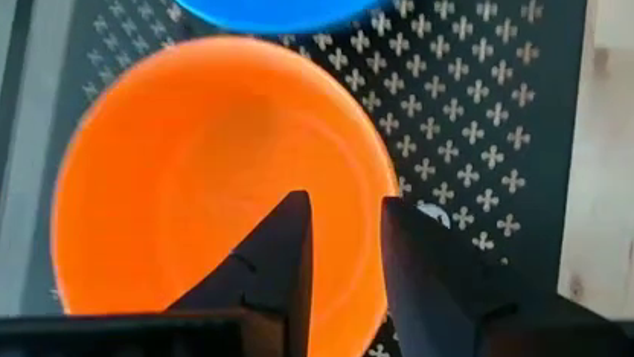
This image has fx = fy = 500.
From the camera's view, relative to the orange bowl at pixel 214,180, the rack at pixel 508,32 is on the right.
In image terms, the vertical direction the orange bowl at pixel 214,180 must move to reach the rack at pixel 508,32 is up.
